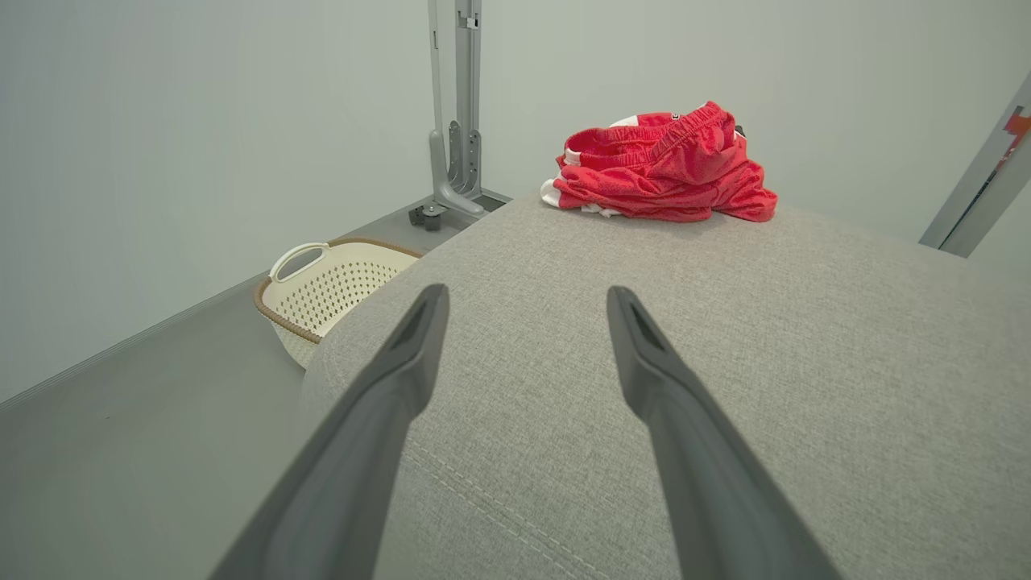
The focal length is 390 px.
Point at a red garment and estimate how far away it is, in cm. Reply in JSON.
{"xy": [667, 170], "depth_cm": 35.0}
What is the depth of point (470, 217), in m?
1.048
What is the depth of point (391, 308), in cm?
30.3
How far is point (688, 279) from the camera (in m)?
0.317
